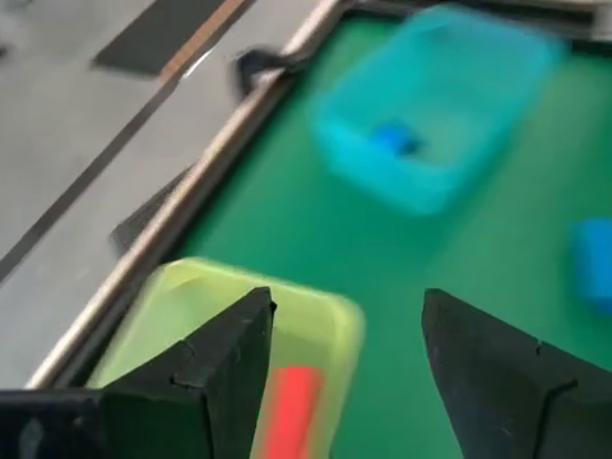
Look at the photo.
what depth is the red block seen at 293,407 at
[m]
0.25 meters.

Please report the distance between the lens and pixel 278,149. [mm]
396 millimeters.

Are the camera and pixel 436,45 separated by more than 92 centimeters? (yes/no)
No.

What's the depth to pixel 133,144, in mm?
1679 millimeters.

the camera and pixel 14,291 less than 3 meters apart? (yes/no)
Yes.

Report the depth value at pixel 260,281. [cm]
25 centimeters.

